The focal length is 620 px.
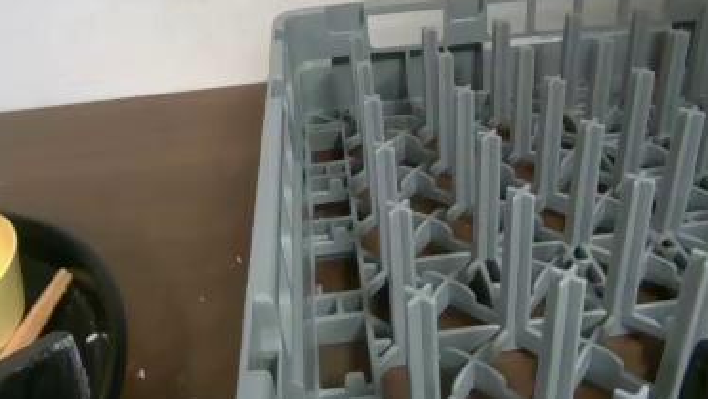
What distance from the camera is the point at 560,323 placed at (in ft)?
0.757

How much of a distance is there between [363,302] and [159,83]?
0.388 m

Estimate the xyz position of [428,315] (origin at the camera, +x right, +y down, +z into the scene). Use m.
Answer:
(0.026, 0.040, 0.219)

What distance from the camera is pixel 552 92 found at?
354 millimetres

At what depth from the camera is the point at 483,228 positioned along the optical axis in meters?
0.333

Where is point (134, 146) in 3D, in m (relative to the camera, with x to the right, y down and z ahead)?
(-0.187, -0.046, 0.533)

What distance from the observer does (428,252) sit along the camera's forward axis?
36.4 cm

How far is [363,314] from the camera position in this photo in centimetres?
31.8

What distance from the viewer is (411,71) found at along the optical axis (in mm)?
502

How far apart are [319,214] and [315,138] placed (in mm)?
94

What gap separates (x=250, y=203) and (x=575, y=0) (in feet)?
0.984

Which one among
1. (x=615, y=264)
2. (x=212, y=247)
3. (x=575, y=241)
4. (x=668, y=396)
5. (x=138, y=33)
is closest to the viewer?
(x=668, y=396)

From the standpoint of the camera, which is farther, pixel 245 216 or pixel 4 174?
pixel 4 174

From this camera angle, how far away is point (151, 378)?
1.066ft

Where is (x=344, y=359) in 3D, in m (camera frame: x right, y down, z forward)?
(-0.004, 0.077, 0.311)

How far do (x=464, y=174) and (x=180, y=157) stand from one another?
244 millimetres

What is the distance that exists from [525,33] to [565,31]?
4.8cm

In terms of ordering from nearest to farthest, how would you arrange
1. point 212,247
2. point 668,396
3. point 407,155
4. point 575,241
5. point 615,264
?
point 668,396
point 615,264
point 575,241
point 212,247
point 407,155

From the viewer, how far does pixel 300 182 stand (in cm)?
37.4

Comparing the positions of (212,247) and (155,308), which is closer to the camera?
(155,308)

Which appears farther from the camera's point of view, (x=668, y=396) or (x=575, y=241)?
(x=575, y=241)

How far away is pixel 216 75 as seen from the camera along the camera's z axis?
61.4cm

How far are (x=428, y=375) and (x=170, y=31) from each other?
1.519 ft
